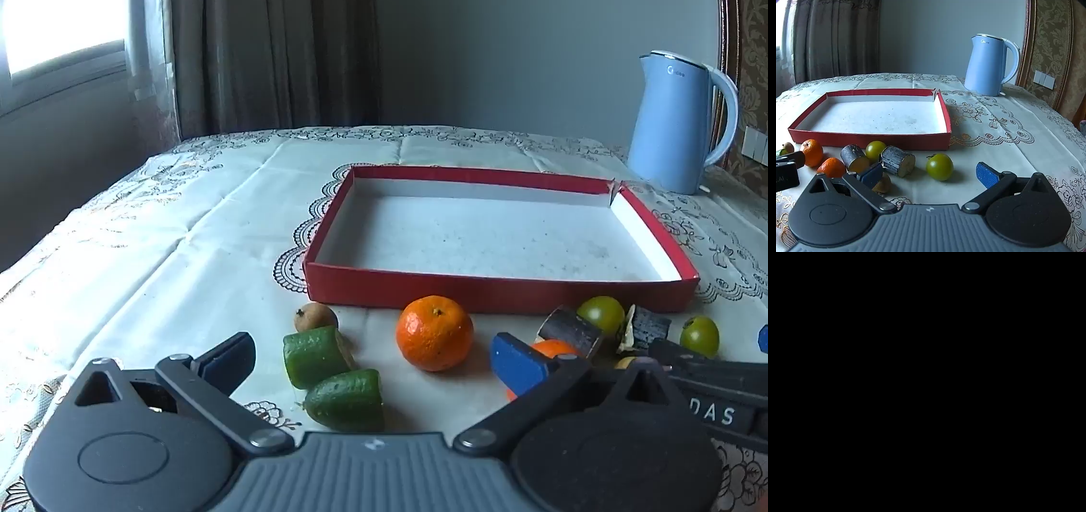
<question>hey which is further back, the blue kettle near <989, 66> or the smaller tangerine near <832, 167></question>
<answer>the blue kettle</answer>
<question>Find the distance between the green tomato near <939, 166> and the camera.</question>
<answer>roughly 173 mm</answer>
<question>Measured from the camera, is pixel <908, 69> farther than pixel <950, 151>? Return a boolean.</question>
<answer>true</answer>
